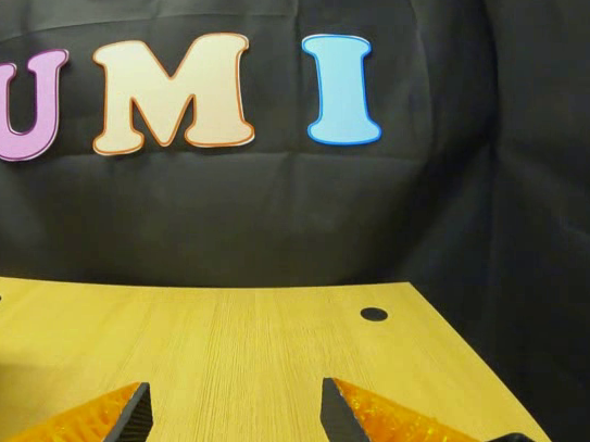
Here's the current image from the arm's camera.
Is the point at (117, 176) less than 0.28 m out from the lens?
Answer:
no
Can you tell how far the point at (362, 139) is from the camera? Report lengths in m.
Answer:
~0.745 m
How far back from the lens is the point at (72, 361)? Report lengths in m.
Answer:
~0.419 m
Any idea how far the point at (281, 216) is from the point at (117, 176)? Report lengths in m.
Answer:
~0.365 m
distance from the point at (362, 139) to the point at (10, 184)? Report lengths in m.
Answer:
~0.816 m
